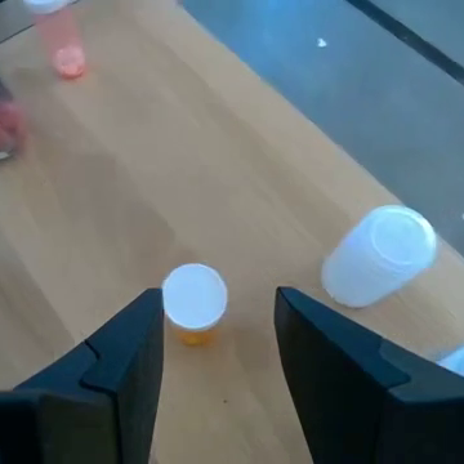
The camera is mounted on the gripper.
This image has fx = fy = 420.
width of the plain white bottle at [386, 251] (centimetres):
3
